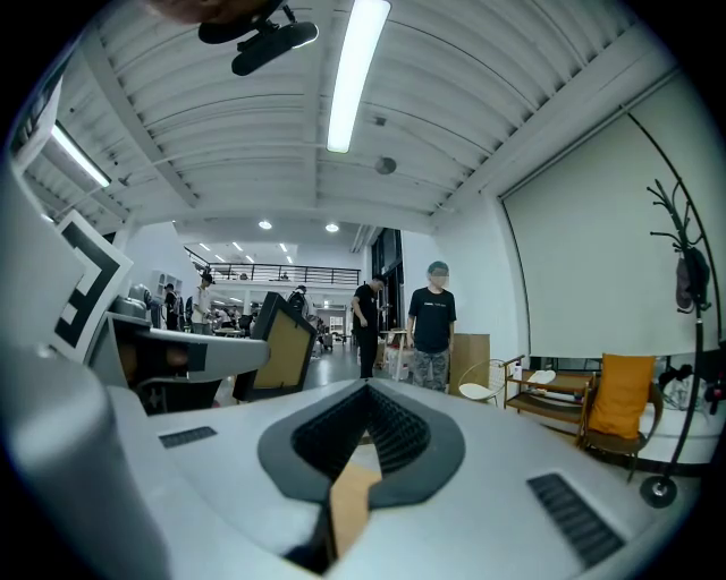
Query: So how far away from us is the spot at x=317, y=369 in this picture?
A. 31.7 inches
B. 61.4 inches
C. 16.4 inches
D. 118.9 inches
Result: D
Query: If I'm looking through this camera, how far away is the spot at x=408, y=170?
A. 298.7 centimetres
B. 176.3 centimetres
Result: B
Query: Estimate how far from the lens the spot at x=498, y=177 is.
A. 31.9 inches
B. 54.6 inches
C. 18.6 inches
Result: B
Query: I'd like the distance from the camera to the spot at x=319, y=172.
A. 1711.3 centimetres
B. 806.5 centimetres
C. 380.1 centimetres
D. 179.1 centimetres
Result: D
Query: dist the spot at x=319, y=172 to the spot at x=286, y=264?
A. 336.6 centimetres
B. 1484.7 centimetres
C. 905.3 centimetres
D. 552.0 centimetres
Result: A
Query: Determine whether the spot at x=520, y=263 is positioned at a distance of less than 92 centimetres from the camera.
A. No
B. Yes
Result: A
